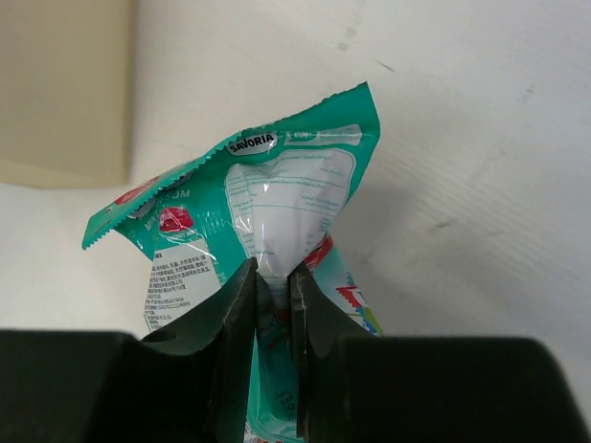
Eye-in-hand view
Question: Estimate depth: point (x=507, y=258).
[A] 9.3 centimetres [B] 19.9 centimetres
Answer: [B] 19.9 centimetres

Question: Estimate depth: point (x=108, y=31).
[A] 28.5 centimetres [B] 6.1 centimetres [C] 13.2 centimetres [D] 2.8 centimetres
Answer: [A] 28.5 centimetres

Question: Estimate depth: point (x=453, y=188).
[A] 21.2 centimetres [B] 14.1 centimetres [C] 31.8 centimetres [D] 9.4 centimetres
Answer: [A] 21.2 centimetres

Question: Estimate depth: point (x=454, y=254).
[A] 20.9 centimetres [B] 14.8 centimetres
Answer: [A] 20.9 centimetres

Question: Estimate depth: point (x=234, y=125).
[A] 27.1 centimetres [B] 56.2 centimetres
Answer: [A] 27.1 centimetres

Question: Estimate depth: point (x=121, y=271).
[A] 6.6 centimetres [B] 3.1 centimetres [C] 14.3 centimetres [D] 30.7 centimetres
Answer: [D] 30.7 centimetres

